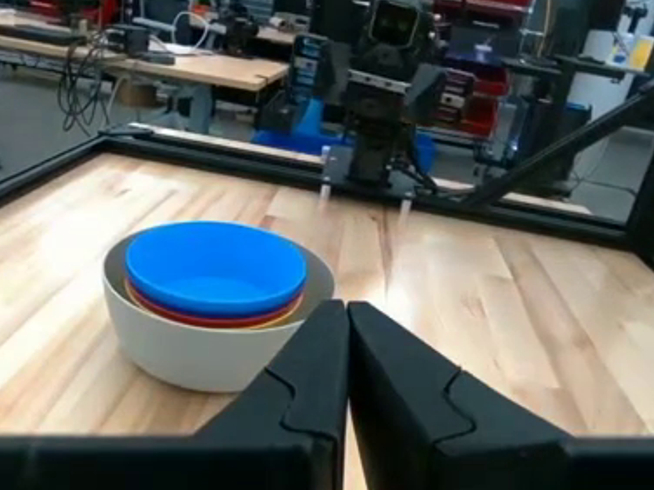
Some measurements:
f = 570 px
1. From this vantage point, how far off is point column 409, row 242?
65 cm
2. How far into the scene is point column 315, row 409, counting from the camera?
7 cm
3. In three-dimensional space, how far apart are point column 409, row 242 and point column 134, row 56?
177 cm
